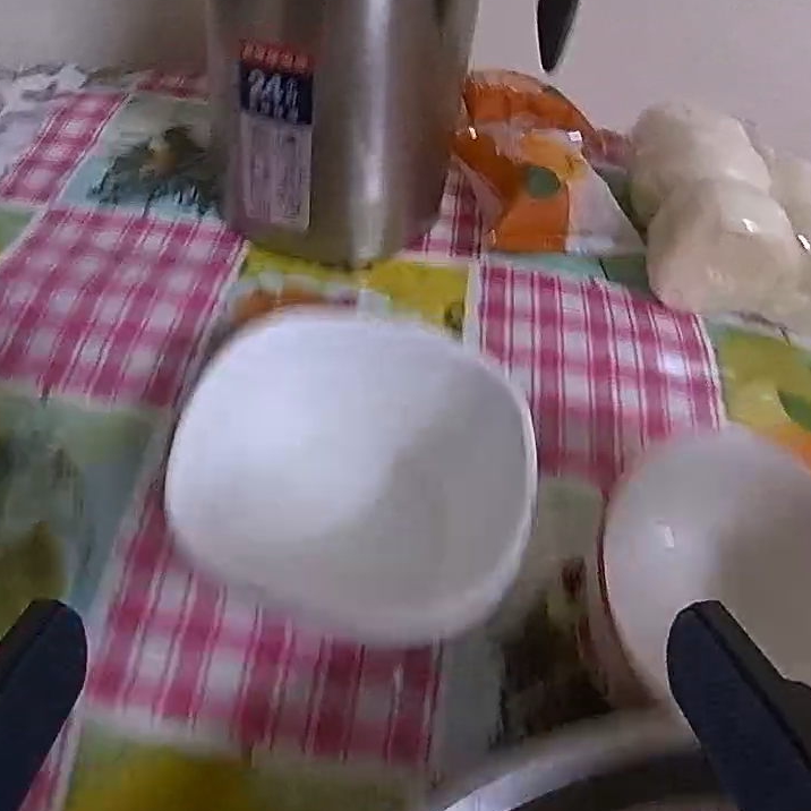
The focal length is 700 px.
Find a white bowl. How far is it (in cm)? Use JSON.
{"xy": [352, 470], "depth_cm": 26.8}
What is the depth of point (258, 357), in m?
0.231
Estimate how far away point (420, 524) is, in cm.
26.2
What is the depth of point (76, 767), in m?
0.196
